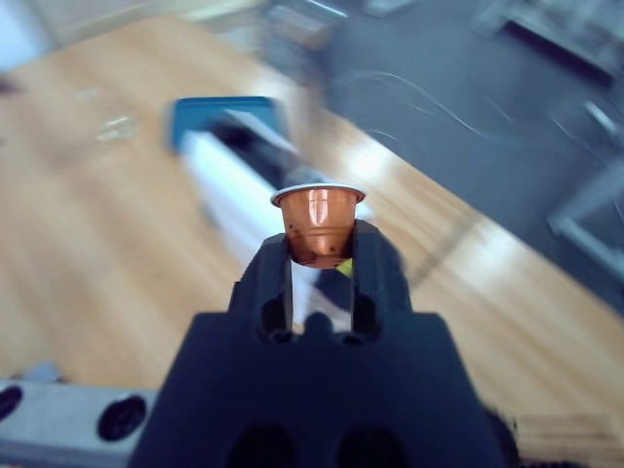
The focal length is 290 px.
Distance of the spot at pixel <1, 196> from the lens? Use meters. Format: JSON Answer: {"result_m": 0.482}
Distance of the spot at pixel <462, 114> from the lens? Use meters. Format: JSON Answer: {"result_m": 1.997}
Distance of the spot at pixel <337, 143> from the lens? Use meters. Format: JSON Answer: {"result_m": 0.633}
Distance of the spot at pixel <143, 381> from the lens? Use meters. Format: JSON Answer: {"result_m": 0.375}
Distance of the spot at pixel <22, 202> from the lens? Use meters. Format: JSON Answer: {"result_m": 0.482}
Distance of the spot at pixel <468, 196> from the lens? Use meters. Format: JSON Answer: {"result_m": 1.633}
